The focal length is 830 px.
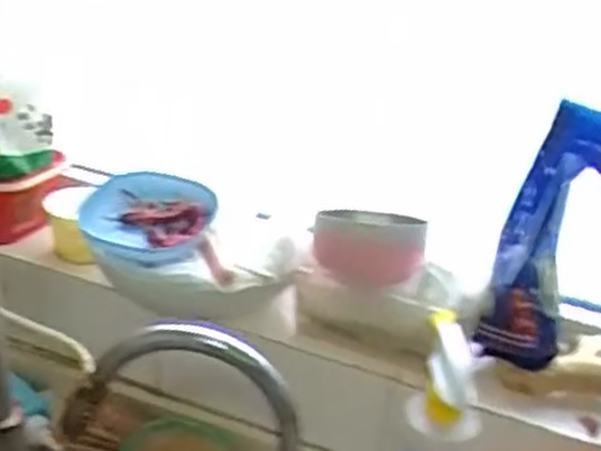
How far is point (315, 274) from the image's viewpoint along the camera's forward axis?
31.46 inches

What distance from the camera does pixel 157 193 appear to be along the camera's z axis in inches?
35.28

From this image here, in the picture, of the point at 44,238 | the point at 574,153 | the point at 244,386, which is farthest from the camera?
the point at 44,238

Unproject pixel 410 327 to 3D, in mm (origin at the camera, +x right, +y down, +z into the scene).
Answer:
(103, 94, 771)

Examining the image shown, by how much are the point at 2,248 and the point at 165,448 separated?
11.76 inches

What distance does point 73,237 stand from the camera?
0.907 metres

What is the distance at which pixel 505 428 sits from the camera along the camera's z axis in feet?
2.502

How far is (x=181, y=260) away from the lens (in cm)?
81.3

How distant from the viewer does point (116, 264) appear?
33.55 inches

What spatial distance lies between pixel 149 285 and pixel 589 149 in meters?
0.456

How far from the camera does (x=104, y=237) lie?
0.850 meters

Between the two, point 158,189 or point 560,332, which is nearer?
point 560,332

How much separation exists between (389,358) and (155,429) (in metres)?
0.250

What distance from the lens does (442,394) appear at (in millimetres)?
676

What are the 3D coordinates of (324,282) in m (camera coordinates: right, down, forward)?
(0.023, 0.055, 0.807)

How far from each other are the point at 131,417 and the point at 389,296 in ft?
0.957

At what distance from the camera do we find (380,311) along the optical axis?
0.792 metres

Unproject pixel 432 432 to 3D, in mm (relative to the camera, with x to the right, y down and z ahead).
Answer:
(109, 171, 685)

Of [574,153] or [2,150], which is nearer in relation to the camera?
[574,153]

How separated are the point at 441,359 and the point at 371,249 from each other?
14.6 centimetres

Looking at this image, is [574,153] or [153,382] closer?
[574,153]

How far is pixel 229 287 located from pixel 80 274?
0.197m

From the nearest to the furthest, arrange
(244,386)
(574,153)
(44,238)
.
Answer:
(574,153), (244,386), (44,238)
